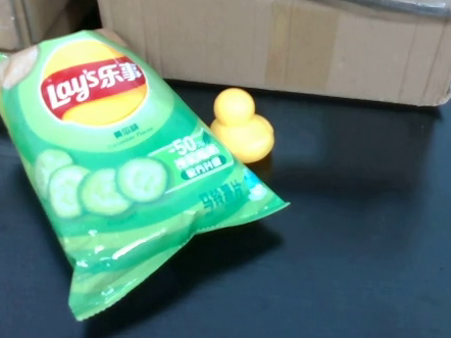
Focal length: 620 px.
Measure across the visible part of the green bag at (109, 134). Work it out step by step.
Actual size ≈ 15.7 cm
Endpoints: (55, 39), (175, 251)
Size in the image = √((175 − 55)² + (251 − 39)²) = 244 px
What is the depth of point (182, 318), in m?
0.353
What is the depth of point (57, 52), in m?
0.392
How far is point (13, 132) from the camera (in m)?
0.383
